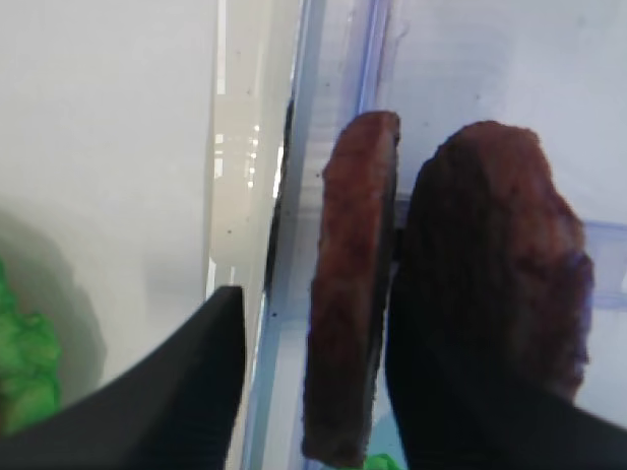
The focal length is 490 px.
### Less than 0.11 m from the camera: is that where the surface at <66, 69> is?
Nope.

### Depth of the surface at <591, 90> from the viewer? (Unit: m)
About 0.182 m.

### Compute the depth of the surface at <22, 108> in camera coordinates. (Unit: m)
About 0.164 m.

